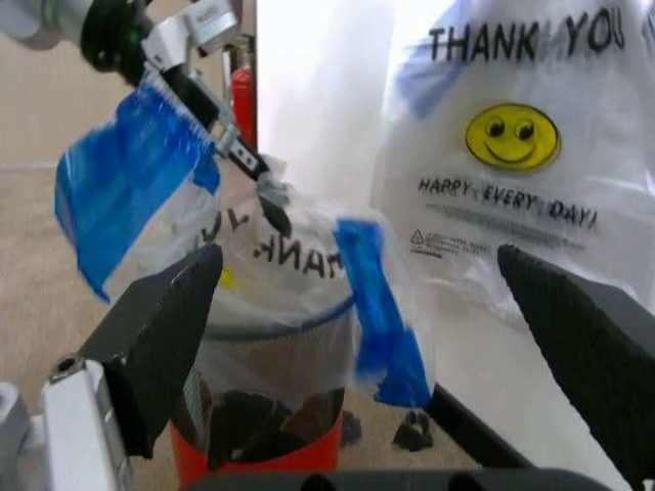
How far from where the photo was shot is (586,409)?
8.6 cm

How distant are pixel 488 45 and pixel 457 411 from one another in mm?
396

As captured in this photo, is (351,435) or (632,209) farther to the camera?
(351,435)

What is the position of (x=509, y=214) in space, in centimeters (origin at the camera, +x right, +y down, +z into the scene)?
(23.4, -3.3, 41.7)

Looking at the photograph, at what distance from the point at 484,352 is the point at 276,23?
2.544 feet

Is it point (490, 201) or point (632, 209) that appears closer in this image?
point (632, 209)

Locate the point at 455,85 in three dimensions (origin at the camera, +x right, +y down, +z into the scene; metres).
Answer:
(0.164, -0.152, 0.408)

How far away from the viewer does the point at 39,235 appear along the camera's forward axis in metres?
1.089

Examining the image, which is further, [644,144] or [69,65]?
[69,65]

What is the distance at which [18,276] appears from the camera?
0.871 m

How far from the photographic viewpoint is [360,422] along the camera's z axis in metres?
0.559

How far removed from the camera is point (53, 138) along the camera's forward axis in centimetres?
184.0

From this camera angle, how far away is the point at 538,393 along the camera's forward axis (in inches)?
16.52

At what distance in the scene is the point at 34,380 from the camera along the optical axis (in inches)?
23.29

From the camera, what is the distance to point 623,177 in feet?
1.029

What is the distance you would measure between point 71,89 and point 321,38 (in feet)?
5.873

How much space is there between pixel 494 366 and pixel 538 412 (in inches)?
2.56

